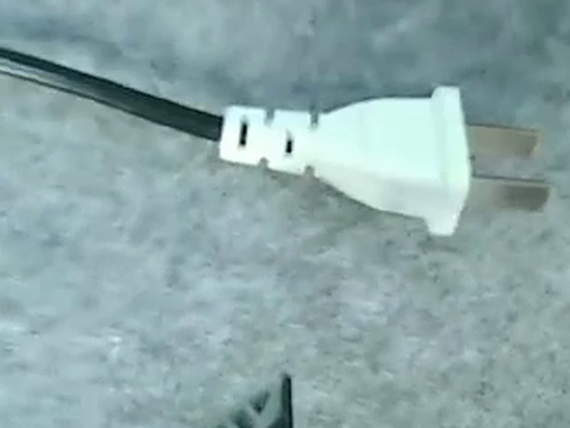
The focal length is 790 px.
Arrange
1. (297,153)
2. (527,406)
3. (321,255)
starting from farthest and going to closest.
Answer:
1. (527,406)
2. (321,255)
3. (297,153)

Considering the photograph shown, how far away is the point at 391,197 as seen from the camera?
0.123 m

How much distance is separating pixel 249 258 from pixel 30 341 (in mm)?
49

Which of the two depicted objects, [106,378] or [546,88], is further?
[106,378]

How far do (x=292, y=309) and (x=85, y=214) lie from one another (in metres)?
0.045

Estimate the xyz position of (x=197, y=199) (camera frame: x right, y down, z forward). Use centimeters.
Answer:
(-1.6, -0.3, 14.6)

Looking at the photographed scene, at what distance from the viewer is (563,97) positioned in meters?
0.136

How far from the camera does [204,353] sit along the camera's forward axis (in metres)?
0.170

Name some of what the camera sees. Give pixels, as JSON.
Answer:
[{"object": "black cord", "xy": [376, 160]}]

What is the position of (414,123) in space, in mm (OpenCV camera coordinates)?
(21, -15, 127)

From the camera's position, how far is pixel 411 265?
6.20 inches

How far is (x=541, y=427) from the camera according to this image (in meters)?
0.193

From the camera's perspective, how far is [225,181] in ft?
0.473

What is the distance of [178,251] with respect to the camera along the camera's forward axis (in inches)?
6.03

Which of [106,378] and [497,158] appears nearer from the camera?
[497,158]

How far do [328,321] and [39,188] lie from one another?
62mm

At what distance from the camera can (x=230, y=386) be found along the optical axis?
17.7 centimetres
